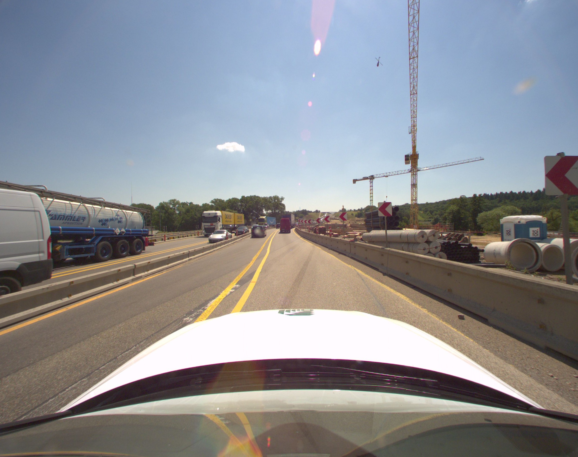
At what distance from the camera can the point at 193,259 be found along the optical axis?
11.1 meters

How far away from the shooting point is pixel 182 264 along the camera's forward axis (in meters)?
9.54

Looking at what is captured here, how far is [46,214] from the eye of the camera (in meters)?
5.24

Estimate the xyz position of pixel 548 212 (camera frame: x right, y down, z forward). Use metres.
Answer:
(77.47, -4.56, 65.74)

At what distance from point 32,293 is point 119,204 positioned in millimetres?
10961

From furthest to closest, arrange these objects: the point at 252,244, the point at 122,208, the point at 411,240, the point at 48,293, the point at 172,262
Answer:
the point at 252,244, the point at 122,208, the point at 172,262, the point at 411,240, the point at 48,293

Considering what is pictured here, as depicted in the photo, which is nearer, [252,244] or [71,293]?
[71,293]

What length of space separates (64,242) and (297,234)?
29851 millimetres

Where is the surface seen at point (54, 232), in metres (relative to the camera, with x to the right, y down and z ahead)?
(-5.92, 0.13, 5.36)

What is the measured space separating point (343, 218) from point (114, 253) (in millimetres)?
12895

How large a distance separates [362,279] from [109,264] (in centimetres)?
1106

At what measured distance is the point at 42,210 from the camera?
514cm

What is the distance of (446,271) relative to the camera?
4.32 meters

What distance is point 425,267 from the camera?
16.3ft

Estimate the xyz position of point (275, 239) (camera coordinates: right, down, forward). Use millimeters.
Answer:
(-2088, 1450, 24968)

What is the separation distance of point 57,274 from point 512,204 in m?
99.2

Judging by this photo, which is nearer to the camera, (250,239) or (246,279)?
(246,279)

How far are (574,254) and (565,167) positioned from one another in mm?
7256

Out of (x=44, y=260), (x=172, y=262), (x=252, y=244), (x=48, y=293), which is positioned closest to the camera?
(x=48, y=293)

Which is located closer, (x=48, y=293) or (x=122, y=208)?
(x=48, y=293)

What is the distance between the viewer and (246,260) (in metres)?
10.4

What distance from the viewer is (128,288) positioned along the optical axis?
5782 millimetres

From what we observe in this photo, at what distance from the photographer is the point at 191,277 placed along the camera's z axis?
7.06 m
